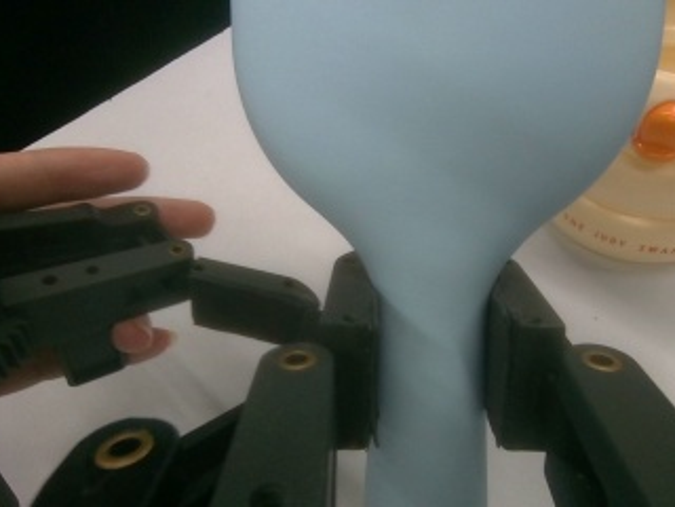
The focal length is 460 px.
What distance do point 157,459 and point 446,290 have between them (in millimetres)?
51

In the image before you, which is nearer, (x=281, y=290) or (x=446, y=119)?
(x=446, y=119)

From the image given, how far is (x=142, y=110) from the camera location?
1.280 ft

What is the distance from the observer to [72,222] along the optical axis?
14.4 centimetres

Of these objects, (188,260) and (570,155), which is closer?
(570,155)

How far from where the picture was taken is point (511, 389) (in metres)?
0.073

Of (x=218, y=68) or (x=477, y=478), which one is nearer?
(x=477, y=478)

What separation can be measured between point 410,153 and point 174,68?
41.5 centimetres

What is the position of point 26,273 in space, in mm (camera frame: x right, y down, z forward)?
(-88, 6, 138)

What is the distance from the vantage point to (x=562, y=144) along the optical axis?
71 mm

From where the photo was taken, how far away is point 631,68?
68 mm

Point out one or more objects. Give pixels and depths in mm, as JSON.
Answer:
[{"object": "light blue hairbrush", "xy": [439, 159], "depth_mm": 74}]

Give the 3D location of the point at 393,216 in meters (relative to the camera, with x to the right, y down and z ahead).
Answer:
(0.010, -0.006, 0.080)

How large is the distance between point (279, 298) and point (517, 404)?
82 mm

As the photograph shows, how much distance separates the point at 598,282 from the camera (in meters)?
0.211

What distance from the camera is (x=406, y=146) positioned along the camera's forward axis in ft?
0.243

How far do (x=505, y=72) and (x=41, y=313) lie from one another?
0.120m

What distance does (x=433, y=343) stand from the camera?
83 millimetres
